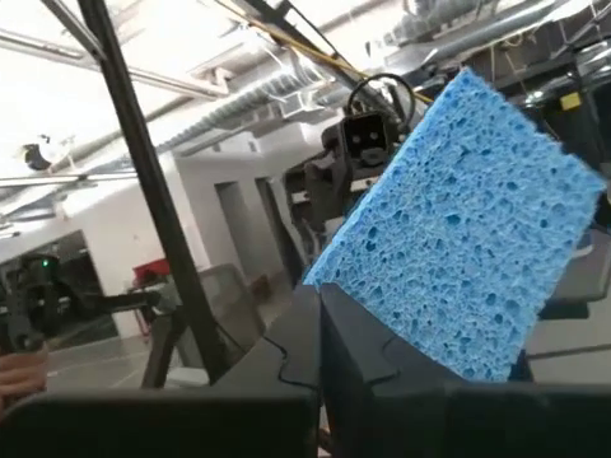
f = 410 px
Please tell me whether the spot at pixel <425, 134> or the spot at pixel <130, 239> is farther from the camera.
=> the spot at pixel <130, 239>
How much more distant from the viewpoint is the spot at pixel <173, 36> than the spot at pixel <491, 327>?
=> 136 inches
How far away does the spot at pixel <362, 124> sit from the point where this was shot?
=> 17 inches
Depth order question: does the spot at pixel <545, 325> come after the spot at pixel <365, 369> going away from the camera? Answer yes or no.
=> yes
